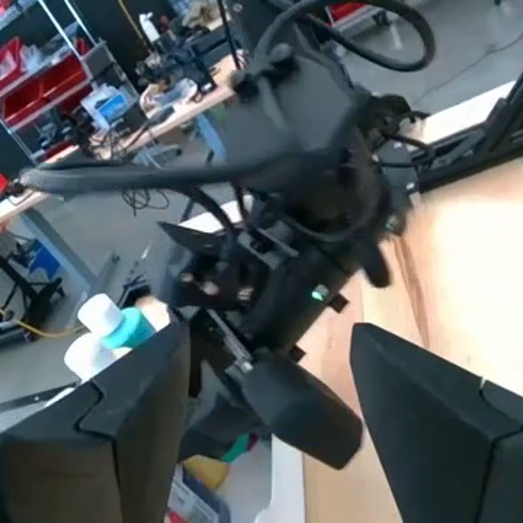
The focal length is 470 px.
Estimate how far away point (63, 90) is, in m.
4.130
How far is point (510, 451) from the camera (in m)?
0.055
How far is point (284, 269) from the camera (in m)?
0.252
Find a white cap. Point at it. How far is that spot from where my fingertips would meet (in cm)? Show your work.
Where the fingertips would meet: at (274, 348), depth ~ 11.0 cm
White cap: at (99, 313), depth ~ 35.9 cm
Forward = object depth - fingertip depth = 35.9 - 11.0 = 24.9 cm
Right of the fingertips ~ -11.0 cm
Down from the fingertips ~ 1.7 cm
Distance = sqrt(forward**2 + right**2 + down**2) = sqrt(24.9**2 + (-11.0)**2 + 1.7**2) = 27.3 cm
